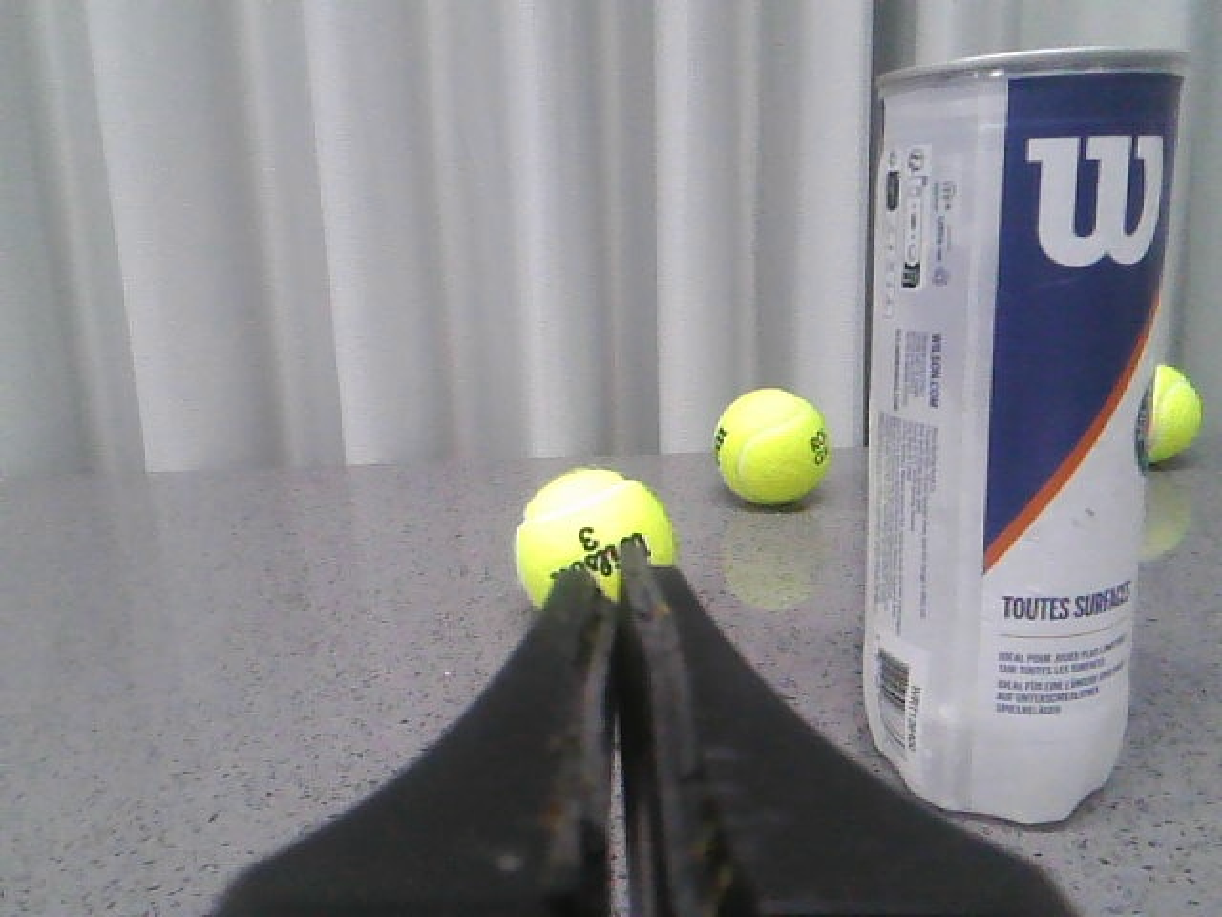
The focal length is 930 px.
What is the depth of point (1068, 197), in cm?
22.3
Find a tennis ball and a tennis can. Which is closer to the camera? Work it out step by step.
Tennis ball: at (594, 537), depth ≈ 37.4 cm
Tennis can: at (1012, 423), depth ≈ 23.8 cm
Comparison: 23.8 < 37.4
Closer: tennis can
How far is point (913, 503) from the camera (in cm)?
25.9
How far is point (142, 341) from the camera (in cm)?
65.0
